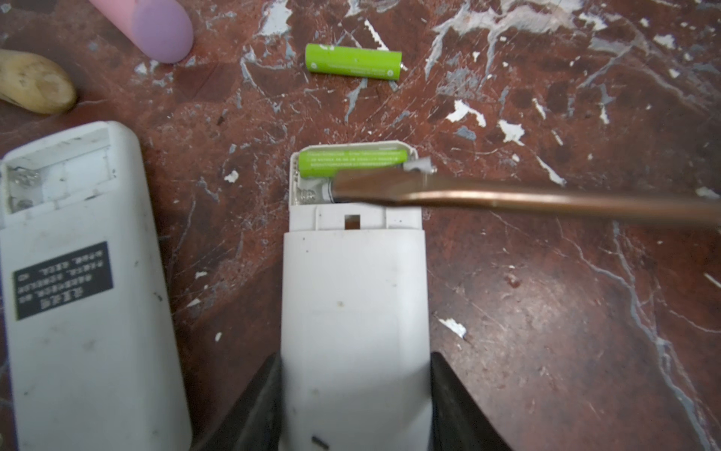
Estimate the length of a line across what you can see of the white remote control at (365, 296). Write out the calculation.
Physical size ≈ 5.2 cm
Edges: (282, 296), (427, 296)
Size in pixels = 427 - 282 = 145 px
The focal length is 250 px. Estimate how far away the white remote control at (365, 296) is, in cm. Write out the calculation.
Distance from the camera = focal length · physical size / size in pixels = 250 · 5.2 / 145 = 9.0 cm
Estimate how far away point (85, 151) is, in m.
0.10
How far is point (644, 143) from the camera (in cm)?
10.9
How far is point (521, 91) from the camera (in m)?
0.12
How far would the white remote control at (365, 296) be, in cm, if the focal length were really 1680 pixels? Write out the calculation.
Distance from the camera = focal length · physical size / size in pixels = 1680 · 5.2 / 145 = 60.2 cm
